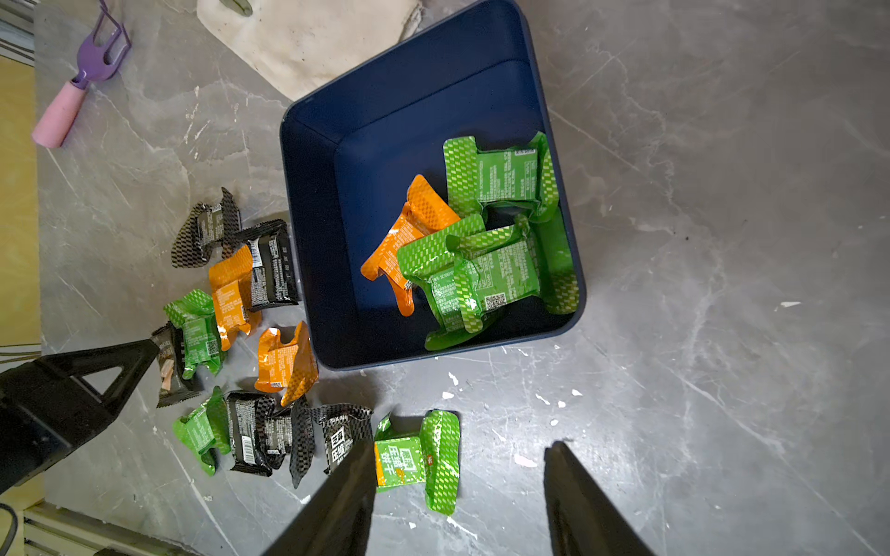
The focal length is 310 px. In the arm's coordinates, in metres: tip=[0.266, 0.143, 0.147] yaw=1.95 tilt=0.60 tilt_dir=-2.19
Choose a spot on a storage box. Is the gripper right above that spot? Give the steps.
Storage box: at (385, 120)
Going straight down, the gripper lands at: (520, 359)
Offset right in the image ≈ -0.113 m
Offset up in the image ≈ 0.182 m
Image right, in the arm's axes = (cos(yaw), sin(yaw)) = (cos(1.95), sin(1.95)) = (-0.370, 0.929)
Image up, in the arm's axes = (-sin(yaw), cos(yaw)) = (-0.929, -0.370)
Move = offset right × image right + offset up × image up = -0.113 × (-0.370, 0.929) + 0.182 × (-0.929, -0.370) = (-0.127, -0.172) m
Goal = tip + move = (0.266, 0.143) + (-0.127, -0.172) = (0.139, -0.029) m
Distance to move = √((-0.127)² + (-0.172)²) = 0.214 m
Lined up (within 0.02 m)? 0.214 ≥ 0.02, so no
